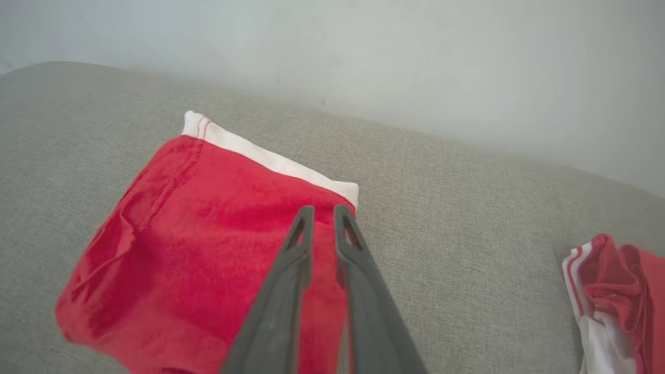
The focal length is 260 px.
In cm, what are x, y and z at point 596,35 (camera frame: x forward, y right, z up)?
(30.1, 34.1, 22.0)

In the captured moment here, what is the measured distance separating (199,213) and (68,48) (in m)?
0.776

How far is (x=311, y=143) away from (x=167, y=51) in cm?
44.7

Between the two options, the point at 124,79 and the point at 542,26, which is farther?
the point at 124,79

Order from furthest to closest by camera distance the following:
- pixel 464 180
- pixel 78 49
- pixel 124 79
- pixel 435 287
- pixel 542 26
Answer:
pixel 78 49
pixel 124 79
pixel 542 26
pixel 464 180
pixel 435 287

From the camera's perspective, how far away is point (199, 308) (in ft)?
0.469

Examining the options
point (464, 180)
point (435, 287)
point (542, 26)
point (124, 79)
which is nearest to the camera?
point (435, 287)

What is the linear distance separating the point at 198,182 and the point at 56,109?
34.1cm

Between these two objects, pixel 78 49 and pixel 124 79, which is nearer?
pixel 124 79

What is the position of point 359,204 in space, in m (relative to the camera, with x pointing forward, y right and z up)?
(0.240, 0.025, 0.002)

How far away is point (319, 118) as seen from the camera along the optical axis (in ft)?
1.098

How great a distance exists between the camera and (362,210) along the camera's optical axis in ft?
0.777

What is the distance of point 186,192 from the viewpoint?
169 mm

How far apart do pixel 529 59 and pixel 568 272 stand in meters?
0.312

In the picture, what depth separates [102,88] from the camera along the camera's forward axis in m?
0.360

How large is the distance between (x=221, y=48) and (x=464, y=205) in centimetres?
50.0

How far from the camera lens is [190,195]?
169mm

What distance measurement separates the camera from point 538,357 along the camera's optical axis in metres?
0.172

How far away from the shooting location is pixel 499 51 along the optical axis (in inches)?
13.84

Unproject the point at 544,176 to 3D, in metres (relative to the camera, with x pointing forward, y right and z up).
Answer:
(0.282, 0.243, 0.033)

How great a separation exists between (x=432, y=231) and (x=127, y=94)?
0.434 meters

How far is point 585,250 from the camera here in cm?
19.5

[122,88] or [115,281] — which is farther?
[122,88]
